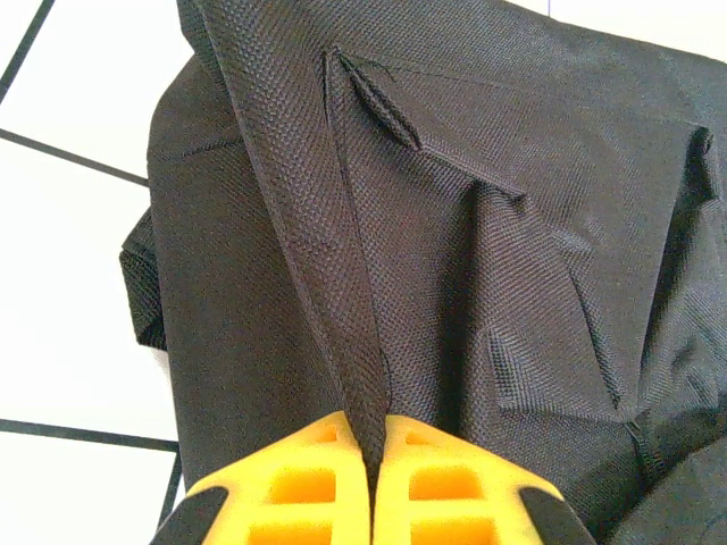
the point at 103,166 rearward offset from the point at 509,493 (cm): 12.0
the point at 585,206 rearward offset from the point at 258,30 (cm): 11.0
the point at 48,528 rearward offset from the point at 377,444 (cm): 7.1
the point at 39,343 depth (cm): 15.8
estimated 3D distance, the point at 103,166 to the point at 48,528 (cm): 13.3
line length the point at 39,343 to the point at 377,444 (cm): 14.3
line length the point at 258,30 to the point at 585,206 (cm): 16.2
